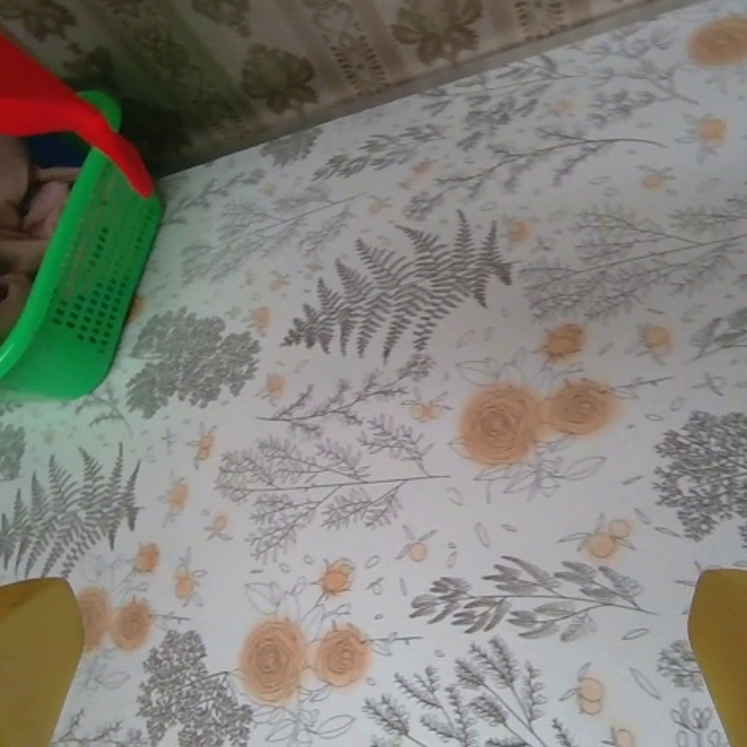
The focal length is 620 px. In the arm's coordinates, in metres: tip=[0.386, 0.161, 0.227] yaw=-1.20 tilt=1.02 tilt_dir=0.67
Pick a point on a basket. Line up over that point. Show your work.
Basket: pixel (60, 349)
Going straight down, the gripper lands at: (602, 670)
Gap right in the picture ≈ -0.316 m
Gap up in the picture ≈ 0.211 m
Picture right, in the arm's axes = (cos(yaw), sin(yaw)) = (cos(-1.20), sin(-1.20)) = (0.362, -0.932)
Picture up, in the arm's axes = (-sin(yaw), cos(yaw)) = (0.932, 0.362)
Move = gap right * picture right + gap up * picture up = -0.316 * (0.362, -0.932) + 0.211 * (0.932, 0.362) = (0.082, 0.371) m
New position = tip + move = (0.386, 0.161) + (0.082, 0.371) = (0.468, 0.532) m
Length of the move = sqrt(0.082^2 + 0.371^2) = 0.380 m
Lined up to begin with (within 0.02 m)? 0.380 >= 0.02, so no
